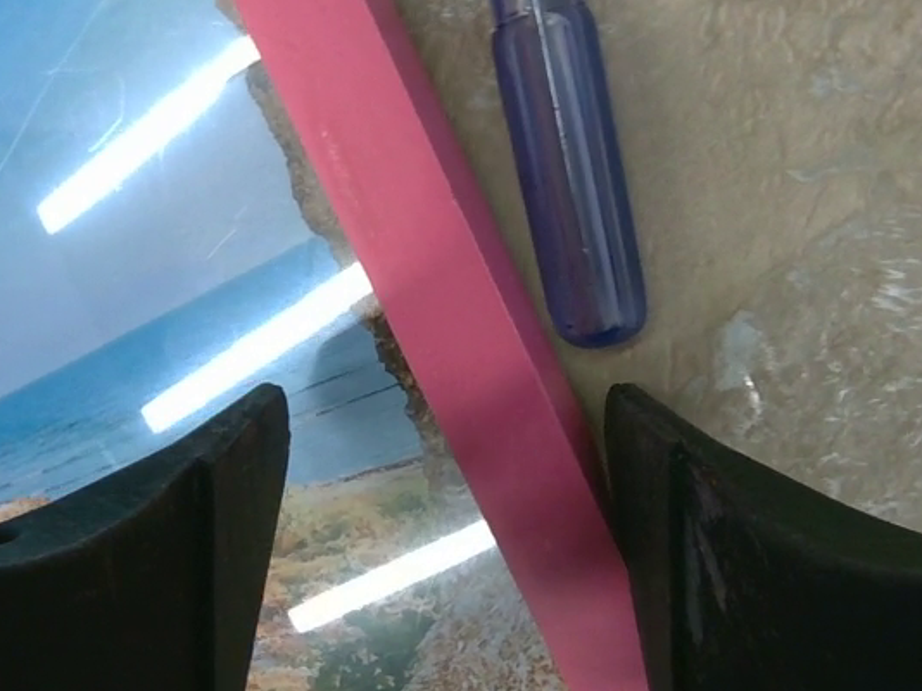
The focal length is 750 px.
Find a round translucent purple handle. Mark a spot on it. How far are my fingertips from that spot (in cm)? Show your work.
Where the fingertips would meet: at (446, 400), depth ≈ 15.0 cm
Round translucent purple handle: at (567, 156), depth ≈ 12.9 cm
Forward = object depth - fingertip depth = 12.9 - 15.0 = -2.1 cm
Right of the fingertips ≈ 2.1 cm
Down from the fingertips ≈ -4.4 cm
Total distance = √(forward² + right² + down²) = √((-2.1)² + 2.1² + (-4.4)²) = 5.3 cm
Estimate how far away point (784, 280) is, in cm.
14.2
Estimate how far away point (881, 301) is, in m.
0.139
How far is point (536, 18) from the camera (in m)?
0.123
